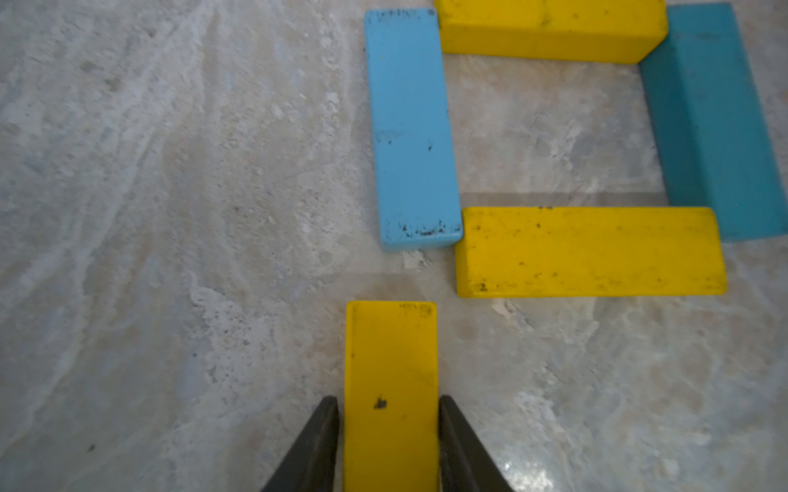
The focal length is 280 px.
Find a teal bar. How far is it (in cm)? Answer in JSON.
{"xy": [716, 128], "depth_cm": 10.4}
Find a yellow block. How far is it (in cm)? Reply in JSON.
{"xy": [390, 348], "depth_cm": 8.1}
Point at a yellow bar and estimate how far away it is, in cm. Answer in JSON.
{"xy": [588, 251], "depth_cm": 9.5}
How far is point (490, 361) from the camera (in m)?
0.103
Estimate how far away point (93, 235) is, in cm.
10.5
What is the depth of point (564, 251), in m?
0.095
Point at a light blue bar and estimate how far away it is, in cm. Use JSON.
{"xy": [411, 128], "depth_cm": 10.0}
